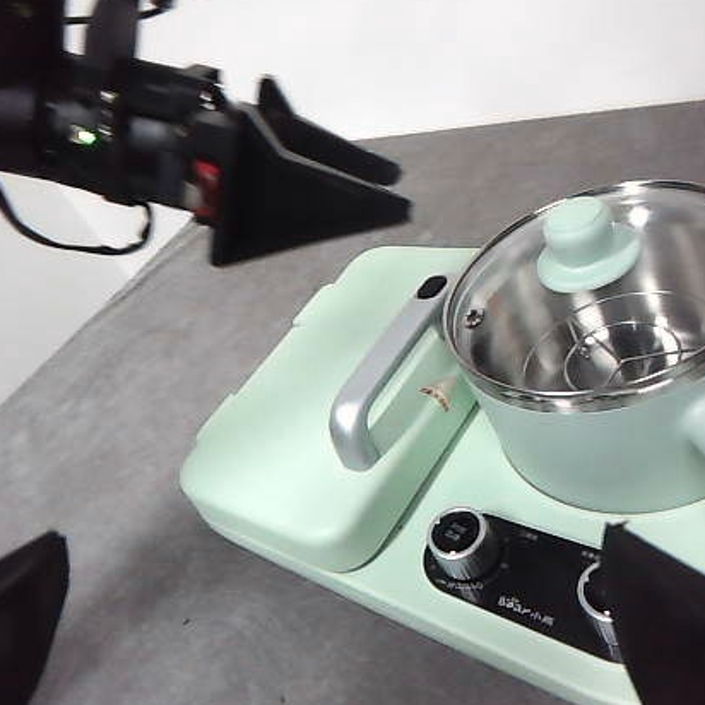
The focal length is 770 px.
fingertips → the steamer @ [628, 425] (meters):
0.250
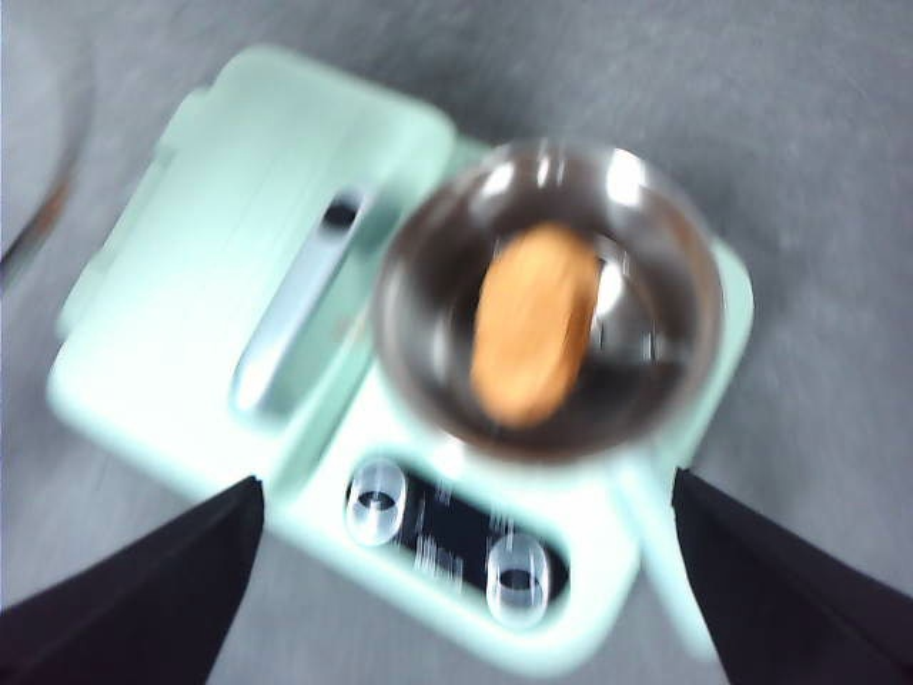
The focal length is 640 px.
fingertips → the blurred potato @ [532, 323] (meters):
0.164
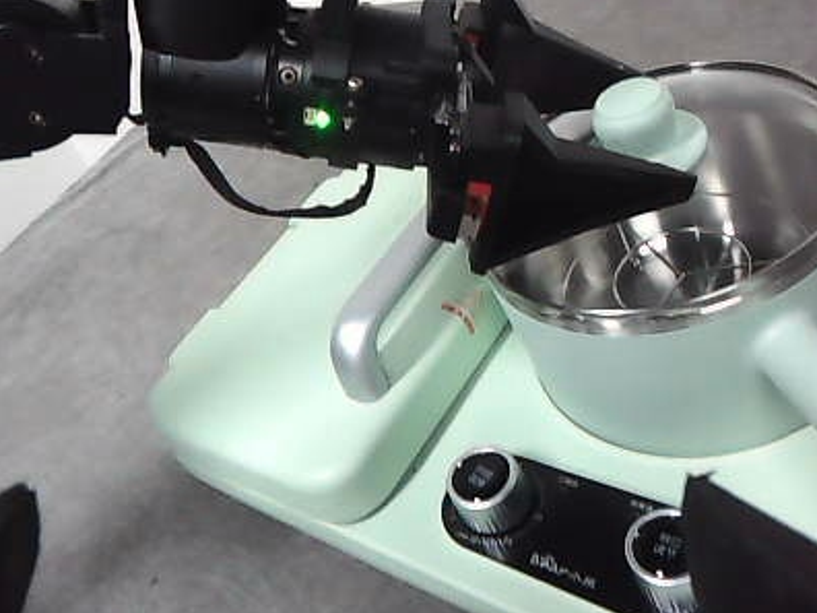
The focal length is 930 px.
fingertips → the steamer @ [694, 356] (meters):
0.251
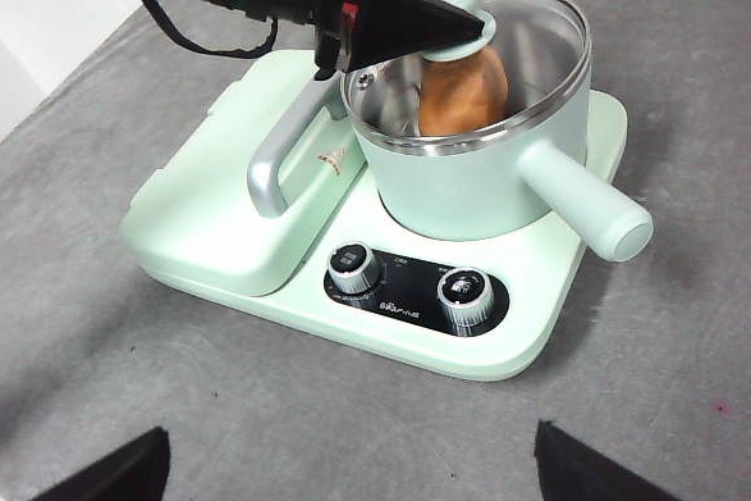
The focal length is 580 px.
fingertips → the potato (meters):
0.300
